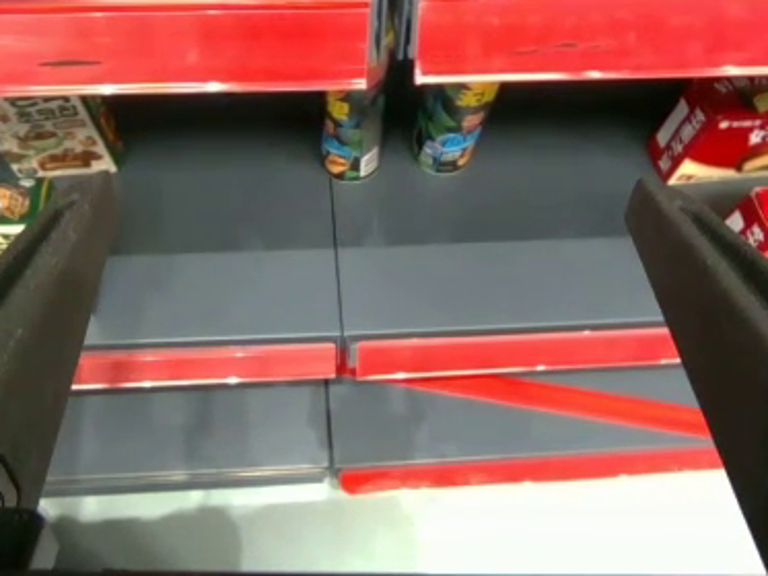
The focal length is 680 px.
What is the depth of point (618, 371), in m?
0.945
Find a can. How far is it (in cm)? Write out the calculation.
Location: (458, 103)
Endpoints: (419, 118), (479, 131)
Span in the image = sqrt((479 - 419)^2 + (131 - 118)^2) = 61 px
Actual span ≈ 5.9 cm
Depth = focal length * actual span / span in the image = 680 * 5.9 / 61 = 65.8 cm
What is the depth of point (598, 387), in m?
0.936
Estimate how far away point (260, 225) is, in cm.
64.8
